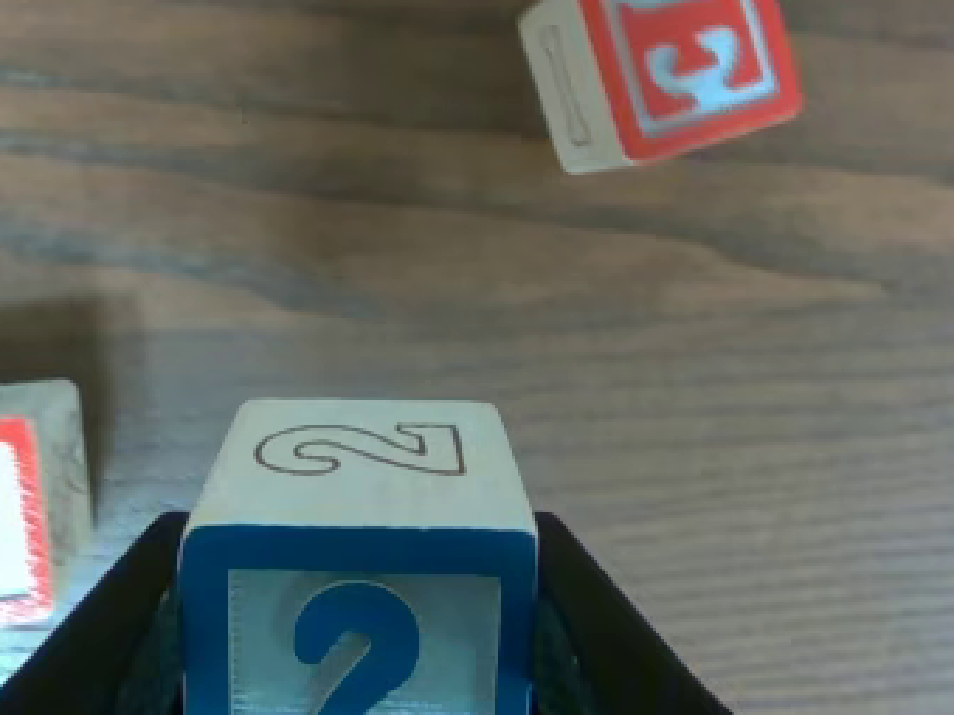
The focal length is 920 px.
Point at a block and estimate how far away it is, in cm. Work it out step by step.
Location: (355, 561)
Endpoints: (181, 572), (536, 572)
Apparent size = 536 − 181 = 355 px
Real size ≈ 2.9 cm
Distance = focal length × real size / apparent size = 920 × 2.9 / 355 = 7.5 cm
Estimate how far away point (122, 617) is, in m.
0.070
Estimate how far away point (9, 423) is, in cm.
12.9
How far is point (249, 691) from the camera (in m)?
0.076
